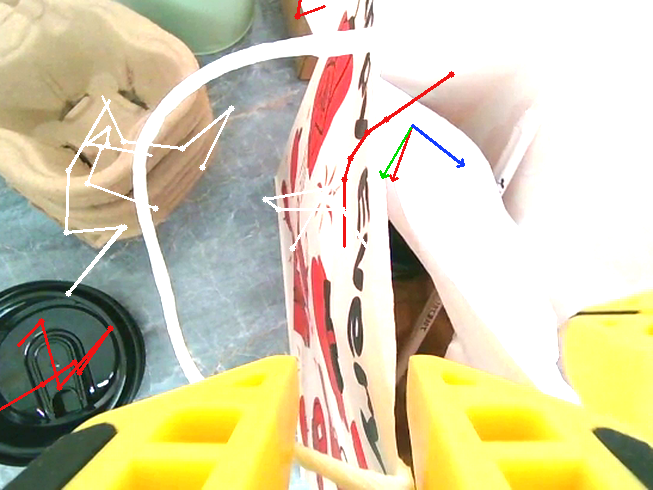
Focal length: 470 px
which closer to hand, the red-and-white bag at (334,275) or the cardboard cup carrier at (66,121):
the red-and-white bag
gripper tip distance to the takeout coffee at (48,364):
23 centimeters
